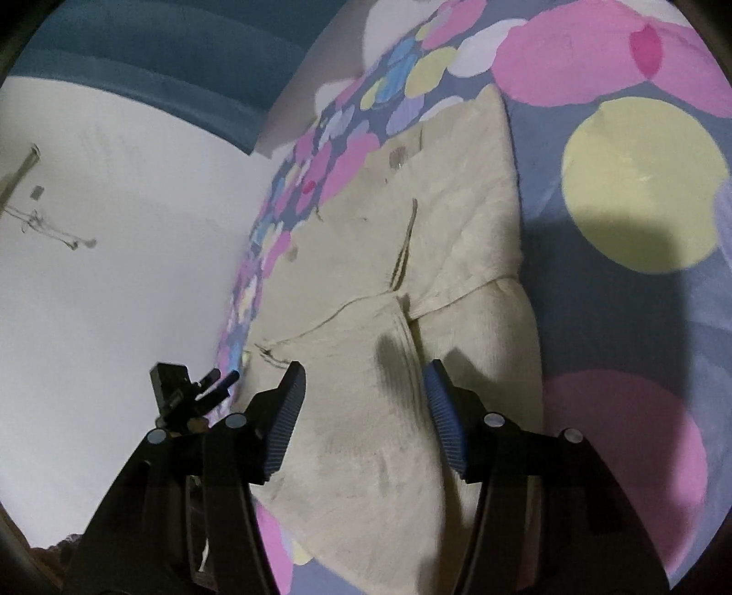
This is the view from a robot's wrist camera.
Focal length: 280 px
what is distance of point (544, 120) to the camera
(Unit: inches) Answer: The depth is 4.9 inches.
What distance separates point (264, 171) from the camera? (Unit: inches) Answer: 37.1 inches, roughly.
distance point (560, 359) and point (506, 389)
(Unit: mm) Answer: 25 millimeters or so.
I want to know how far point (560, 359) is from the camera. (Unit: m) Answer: 0.089 meters from the camera.
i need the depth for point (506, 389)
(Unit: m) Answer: That's 0.096 meters.
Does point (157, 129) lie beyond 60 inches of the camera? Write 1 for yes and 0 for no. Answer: 0
